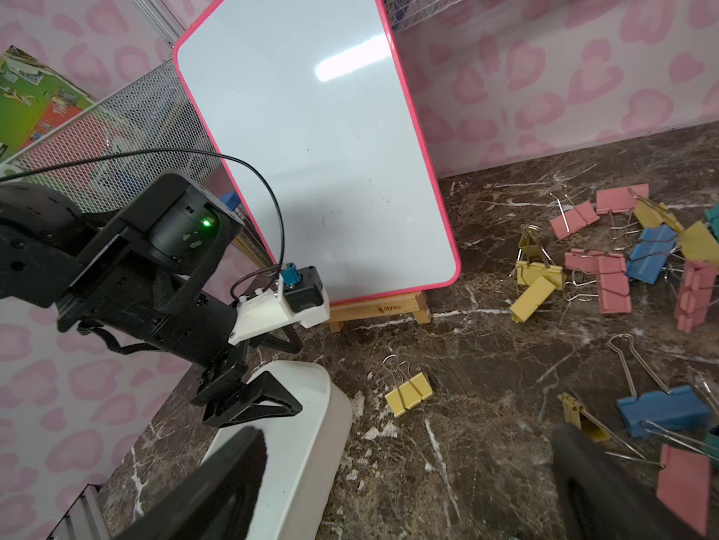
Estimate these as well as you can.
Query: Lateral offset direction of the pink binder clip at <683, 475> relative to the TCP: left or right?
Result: right
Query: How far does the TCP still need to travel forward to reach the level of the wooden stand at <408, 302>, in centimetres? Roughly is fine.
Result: 25
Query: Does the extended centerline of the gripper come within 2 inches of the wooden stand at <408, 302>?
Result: No
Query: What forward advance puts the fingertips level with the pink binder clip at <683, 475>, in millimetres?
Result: 65
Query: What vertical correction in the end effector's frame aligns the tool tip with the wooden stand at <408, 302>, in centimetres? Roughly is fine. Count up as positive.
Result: -11
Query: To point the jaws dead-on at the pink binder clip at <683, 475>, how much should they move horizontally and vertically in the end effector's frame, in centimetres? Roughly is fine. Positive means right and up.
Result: [19, -12]
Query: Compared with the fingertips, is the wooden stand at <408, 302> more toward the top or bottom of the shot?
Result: Top
